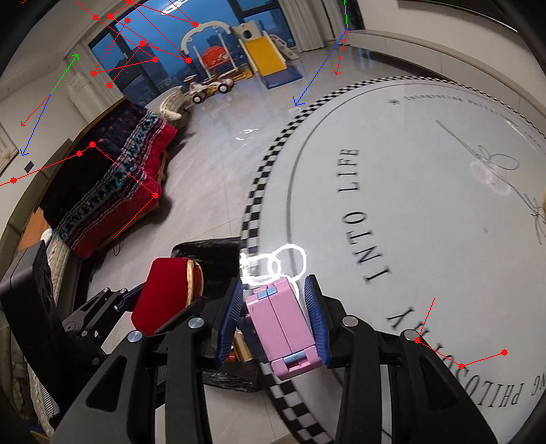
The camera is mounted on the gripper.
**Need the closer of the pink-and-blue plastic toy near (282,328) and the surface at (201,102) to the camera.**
the pink-and-blue plastic toy near (282,328)

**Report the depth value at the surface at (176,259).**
6.2 inches

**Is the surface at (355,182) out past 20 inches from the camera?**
no

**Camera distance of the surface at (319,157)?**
10.7 inches

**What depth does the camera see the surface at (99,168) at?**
28.6 inches

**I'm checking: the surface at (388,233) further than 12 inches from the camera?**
no

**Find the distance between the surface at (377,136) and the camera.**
10.2 inches

